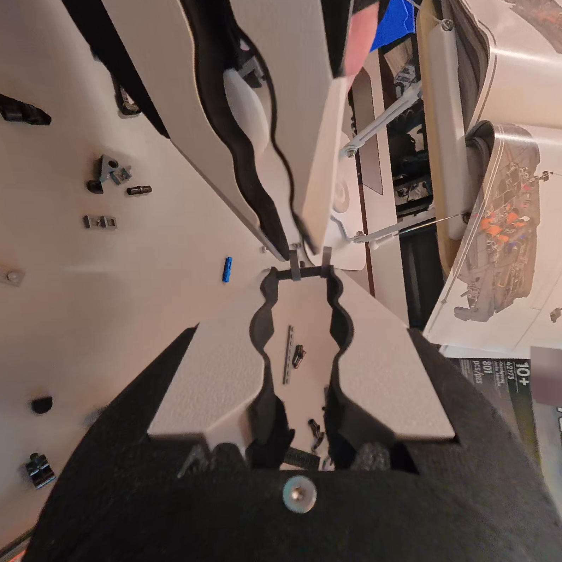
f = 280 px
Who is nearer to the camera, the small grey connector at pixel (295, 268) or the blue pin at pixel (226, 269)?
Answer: It's the small grey connector.
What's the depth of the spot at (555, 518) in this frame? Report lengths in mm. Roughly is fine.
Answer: About 44 mm.
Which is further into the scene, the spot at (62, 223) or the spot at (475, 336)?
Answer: Farther: the spot at (475, 336)
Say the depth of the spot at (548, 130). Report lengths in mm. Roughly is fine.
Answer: Roughly 245 mm from the viewpoint.
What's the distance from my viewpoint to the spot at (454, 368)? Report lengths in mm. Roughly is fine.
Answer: Looks like 74 mm.
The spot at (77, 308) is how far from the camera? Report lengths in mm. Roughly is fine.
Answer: Looks like 184 mm.
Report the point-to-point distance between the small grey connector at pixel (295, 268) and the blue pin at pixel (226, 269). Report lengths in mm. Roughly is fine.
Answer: Roughly 142 mm.
